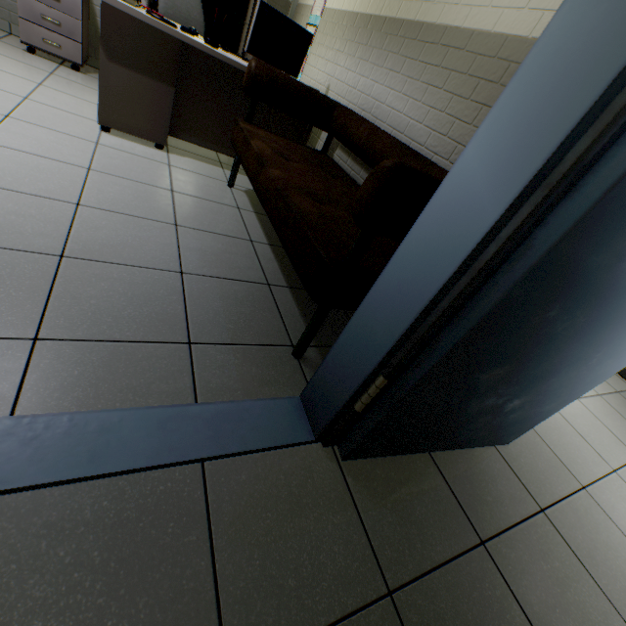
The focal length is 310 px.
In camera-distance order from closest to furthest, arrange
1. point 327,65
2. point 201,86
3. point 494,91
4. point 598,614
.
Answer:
point 598,614
point 494,91
point 201,86
point 327,65

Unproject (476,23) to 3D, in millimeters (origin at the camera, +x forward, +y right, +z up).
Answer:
(1749, 916, 1615)

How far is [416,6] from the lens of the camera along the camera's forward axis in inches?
84.7

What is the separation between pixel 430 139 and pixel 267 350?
165cm

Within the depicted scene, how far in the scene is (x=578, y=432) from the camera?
2174mm

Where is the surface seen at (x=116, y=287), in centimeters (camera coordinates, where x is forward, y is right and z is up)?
(140, -88, 12)

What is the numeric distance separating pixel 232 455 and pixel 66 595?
0.47 meters

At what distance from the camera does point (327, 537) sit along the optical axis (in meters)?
1.00

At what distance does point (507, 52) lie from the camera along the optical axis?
159 cm

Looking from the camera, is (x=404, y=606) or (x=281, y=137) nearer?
(x=404, y=606)

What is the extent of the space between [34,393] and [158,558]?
0.61 m

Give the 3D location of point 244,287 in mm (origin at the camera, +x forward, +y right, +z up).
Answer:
(1797, -396, 149)

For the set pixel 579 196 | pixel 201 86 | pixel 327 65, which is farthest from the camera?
pixel 327 65

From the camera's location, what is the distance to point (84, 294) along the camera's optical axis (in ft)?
4.25

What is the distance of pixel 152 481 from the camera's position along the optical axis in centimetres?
91

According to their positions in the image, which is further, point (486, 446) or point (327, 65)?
point (327, 65)

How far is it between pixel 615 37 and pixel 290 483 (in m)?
1.33

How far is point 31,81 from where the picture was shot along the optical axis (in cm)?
271

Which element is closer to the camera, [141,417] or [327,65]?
[141,417]

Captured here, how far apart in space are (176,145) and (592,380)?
11.8 ft

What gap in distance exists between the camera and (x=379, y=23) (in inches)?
97.6

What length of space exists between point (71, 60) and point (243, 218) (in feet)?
9.70

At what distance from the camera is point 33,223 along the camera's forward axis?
1473mm
